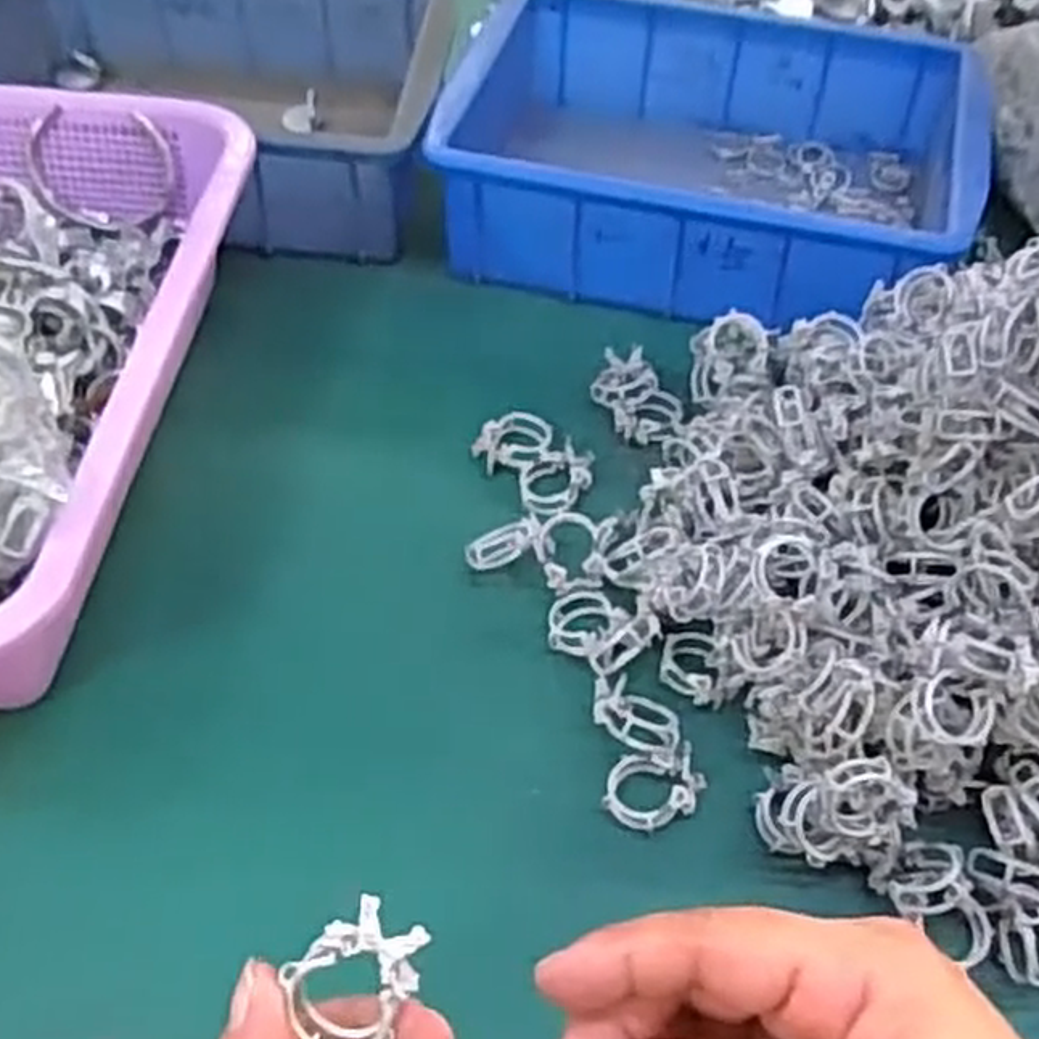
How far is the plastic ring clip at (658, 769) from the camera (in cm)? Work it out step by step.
Endpoints: (604, 790), (703, 790)
Physical span ≈ 3.3 cm
Span in pixels = 703 − 604 = 99 px
Focal length ≈ 1180 px
Depth = focal length × physical span ÷ span in pixels = 1180 × 3.3 ÷ 99 = 39.3 cm
